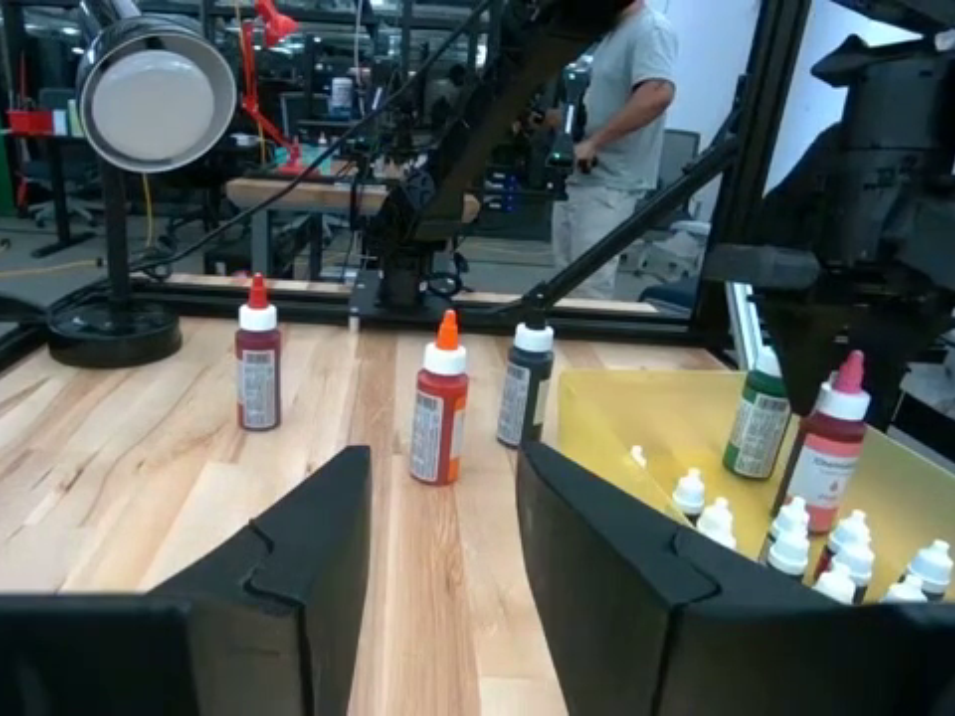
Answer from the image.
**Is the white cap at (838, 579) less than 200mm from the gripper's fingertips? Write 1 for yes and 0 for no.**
0

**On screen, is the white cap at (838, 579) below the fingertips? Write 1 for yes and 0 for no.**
1

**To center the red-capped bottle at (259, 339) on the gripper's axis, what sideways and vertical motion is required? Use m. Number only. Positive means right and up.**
(-0.110, -0.091)

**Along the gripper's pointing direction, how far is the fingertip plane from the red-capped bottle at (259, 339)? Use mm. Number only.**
362

